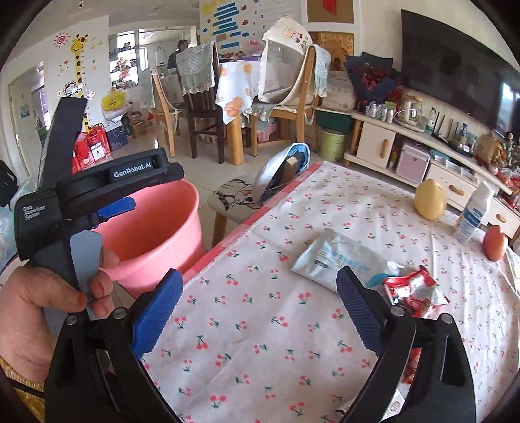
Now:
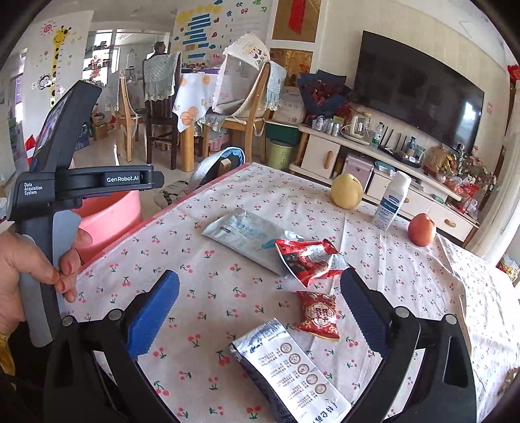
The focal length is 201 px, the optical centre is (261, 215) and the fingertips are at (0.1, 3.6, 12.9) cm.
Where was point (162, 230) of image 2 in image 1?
[238, 266]
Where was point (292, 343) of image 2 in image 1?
[400, 400]
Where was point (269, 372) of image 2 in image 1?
out of view
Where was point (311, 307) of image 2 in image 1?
[418, 358]
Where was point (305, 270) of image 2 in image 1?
[412, 313]
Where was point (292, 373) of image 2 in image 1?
out of view
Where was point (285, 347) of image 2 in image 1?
[394, 406]
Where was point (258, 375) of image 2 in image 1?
out of view
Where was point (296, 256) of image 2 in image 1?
[403, 296]
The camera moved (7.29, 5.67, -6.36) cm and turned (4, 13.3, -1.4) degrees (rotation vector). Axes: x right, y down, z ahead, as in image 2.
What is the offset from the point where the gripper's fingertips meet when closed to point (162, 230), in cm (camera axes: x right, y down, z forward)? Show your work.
Match in image 1: (238, 266)
Lens distortion: small
With the camera's turn undone = (238, 266) rotated by (-4, -13.3, 1.4) degrees = (186, 283)
Shift in y = 283 - 230 = 53 px
Pixels from centre = 283 - 215 = 68 px
Depth = (focal length · move down - pixels from centre · move ahead) / shift = (201 · 5.67 - 68 · (-6.36)) / 53 = (1139.67 - (-432.48)) / 53 = 1572.15 / 53 = 29.7 cm
Right of the camera ≈ -16.1 cm
Down from the camera ≈ 2.5 cm
Offset = (right, down, depth) - fingertips = (-16.1, 2.5, 29.7) - (0.1, 3.6, 12.9) = (-16.2, -1.1, 16.8) cm
Between the fingers? no
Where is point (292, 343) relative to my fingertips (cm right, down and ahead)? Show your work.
Match in image 1: (400, 400)
Lens distortion: too large to triangulate
Depth ≈ 16.4 cm
Right of the camera ≈ 3.0 cm
Down from the camera ≈ 12.4 cm
Offset = (right, down, depth) - fingertips = (3.0, 12.4, 16.4) - (0.1, 3.6, 12.9) = (2.9, 8.8, 3.5) cm
Between the fingers? no
